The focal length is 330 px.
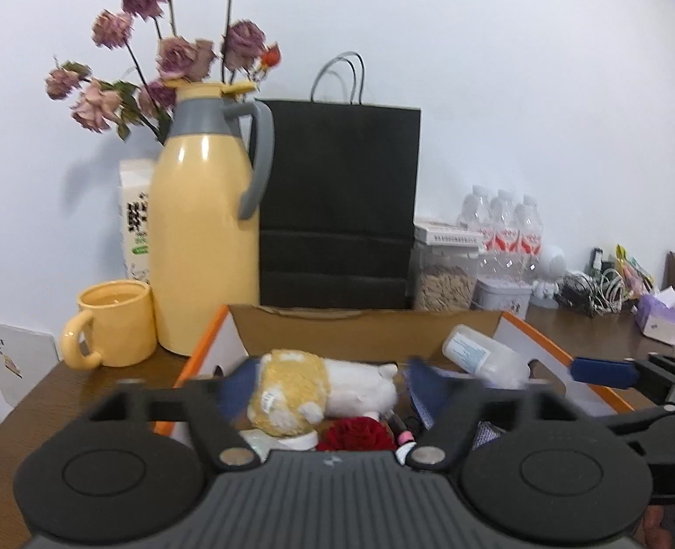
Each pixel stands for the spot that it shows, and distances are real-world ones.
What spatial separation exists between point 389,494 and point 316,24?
667 mm

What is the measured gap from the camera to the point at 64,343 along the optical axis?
236 millimetres

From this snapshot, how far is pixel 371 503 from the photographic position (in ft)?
0.151

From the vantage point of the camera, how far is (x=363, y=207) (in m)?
0.473

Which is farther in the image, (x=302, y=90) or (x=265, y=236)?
(x=302, y=90)

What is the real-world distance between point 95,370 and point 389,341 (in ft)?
1.129

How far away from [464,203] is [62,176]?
2.801ft

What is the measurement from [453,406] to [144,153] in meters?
0.650

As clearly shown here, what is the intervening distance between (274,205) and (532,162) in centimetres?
54.6

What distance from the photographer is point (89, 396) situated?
0.242m

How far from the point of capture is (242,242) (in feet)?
1.141

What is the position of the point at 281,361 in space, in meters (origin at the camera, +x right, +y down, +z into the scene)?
(-0.041, 0.063, 0.232)

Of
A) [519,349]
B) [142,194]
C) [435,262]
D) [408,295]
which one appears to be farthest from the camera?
[408,295]

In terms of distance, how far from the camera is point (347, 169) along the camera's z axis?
0.460 m

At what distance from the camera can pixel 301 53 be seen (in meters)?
0.497

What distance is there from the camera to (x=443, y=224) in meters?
0.506

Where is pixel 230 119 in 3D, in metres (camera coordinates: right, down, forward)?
(-0.117, -0.171, 0.318)

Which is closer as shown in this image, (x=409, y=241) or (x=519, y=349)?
(x=519, y=349)

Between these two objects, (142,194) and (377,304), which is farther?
(377,304)

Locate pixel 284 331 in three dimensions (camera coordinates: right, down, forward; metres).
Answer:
(-0.056, 0.061, 0.342)

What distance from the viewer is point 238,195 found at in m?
0.329

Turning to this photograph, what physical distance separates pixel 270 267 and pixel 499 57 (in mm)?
633

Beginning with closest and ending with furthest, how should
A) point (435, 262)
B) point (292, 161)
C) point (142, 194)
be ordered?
point (142, 194) → point (292, 161) → point (435, 262)
